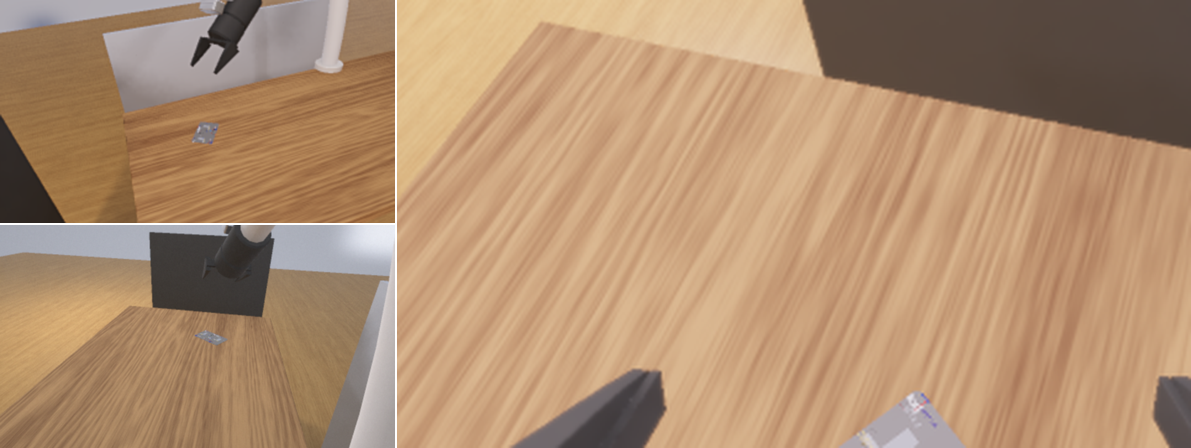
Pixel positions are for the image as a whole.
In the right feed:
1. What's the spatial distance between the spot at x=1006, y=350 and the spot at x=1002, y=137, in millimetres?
118 millimetres
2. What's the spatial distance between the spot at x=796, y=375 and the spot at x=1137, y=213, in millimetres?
175 millimetres
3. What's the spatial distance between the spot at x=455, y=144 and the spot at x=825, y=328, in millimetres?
255 millimetres
